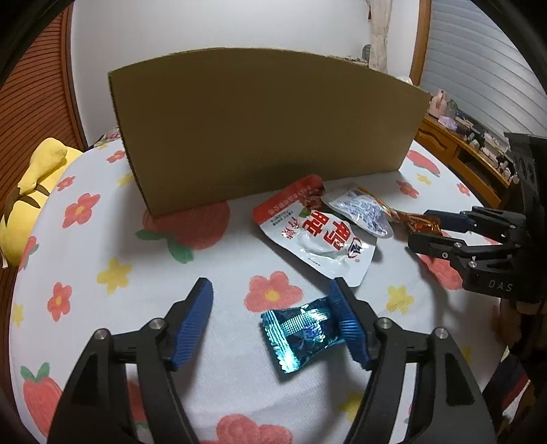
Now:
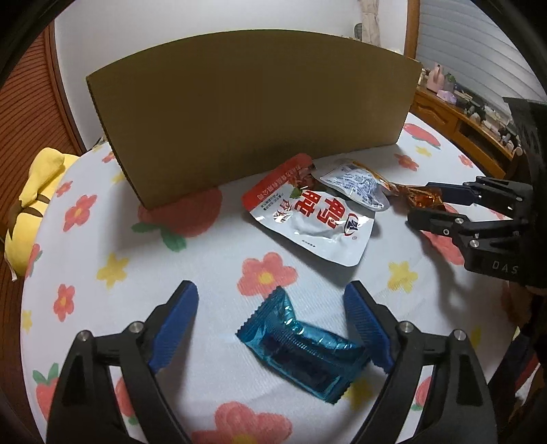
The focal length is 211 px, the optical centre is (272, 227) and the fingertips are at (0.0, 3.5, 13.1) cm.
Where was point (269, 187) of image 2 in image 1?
[280, 204]
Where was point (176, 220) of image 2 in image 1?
[183, 231]
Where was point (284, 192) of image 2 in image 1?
[294, 210]
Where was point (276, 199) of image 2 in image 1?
[285, 216]
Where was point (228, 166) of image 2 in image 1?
[238, 181]
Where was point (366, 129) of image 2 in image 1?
[372, 155]
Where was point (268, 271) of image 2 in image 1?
[274, 289]
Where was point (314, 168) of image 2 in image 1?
[323, 190]
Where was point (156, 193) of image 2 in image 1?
[165, 201]
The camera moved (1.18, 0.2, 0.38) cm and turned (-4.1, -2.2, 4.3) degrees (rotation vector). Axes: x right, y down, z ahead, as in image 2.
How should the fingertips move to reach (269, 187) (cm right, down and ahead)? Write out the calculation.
In image 1: (280, 204)
Lens distortion: small
Corrected for the turn = (280, 204) rotated by (4.1, 2.2, -4.3) degrees = (286, 188)
Disparity in x = 286 − 269 = 17 px
Pixels from centre = 286 − 272 = 14 px
Depth = (focal length × move right − pixels from centre × move ahead) / disparity = (211 × 1.18 − 14 × 0.38) / 17 = (248.98 − 5.32) / 17 = 243.66 / 17 = 14.3 cm
Right of the camera = (x − centre x) × depth / focal length = (269 − 272) × 14.3 / 211 = -0.2 cm
Down from the camera = (y − centre y) × depth / focal length = (187 − 227) × 14.3 / 211 = -2.7 cm
From the fingertips = (right, down, depth) − fingertips = (-0.2, -2.7, 14.3) − (0.0, 3.5, 13.1) = (-0.2, -6.2, 1.2) cm
Is that point where the fingertips would close? no
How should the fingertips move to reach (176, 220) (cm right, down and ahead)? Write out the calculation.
In image 1: (183, 231)
Lens distortion: too large to triangulate
Estimated depth ≈ 15.2 cm
Right of the camera ≈ -7.5 cm
Down from the camera ≈ -0.5 cm
From the fingertips = (right, down, depth) − fingertips = (-7.5, -0.5, 15.2) − (0.0, 3.5, 13.1) = (-7.5, -4.0, 2.1) cm
Is that point where the fingertips would close? no
